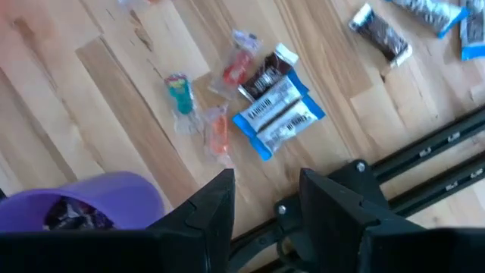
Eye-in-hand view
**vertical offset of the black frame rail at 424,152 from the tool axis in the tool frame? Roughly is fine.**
7 centimetres down

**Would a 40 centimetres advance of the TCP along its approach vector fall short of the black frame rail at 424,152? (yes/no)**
no

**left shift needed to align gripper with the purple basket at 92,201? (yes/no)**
yes

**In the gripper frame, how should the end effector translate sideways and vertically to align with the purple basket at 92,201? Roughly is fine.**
14 centimetres left; 6 centimetres down

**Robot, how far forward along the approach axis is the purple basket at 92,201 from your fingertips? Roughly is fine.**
7 centimetres

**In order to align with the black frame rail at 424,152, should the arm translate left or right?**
right

